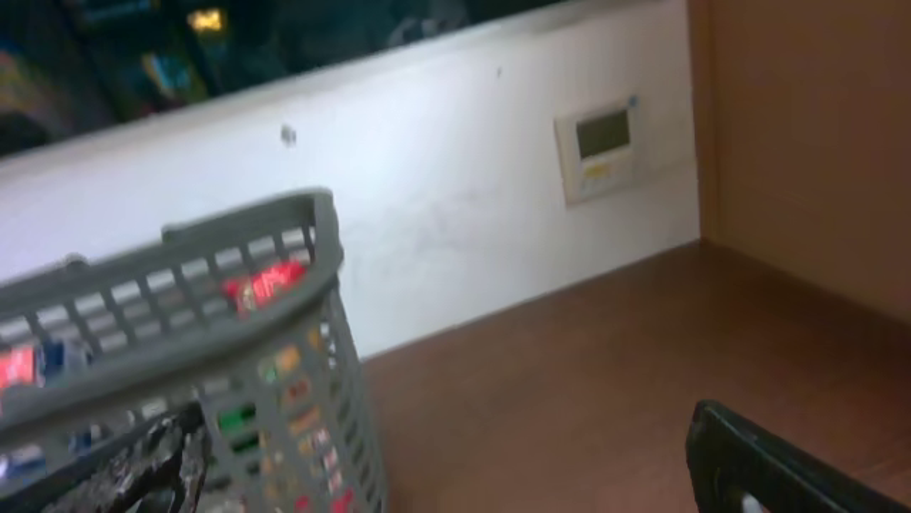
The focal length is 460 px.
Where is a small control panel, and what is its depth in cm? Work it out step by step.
Position in the image: (602, 140)
Opposite edges: (595, 110), (607, 192)
Apparent size = sqrt((607 - 595)**2 + (192 - 110)**2) = 83 px
Real size ~ 12.0 cm
Depth = focal length * real size / apparent size = 460 * 12.0 / 83 = 66.5 cm
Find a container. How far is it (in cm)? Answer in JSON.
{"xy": [170, 285], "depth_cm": 48.8}
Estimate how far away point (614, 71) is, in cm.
63.0
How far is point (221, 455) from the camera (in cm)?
29.1
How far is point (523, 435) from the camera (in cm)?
48.8
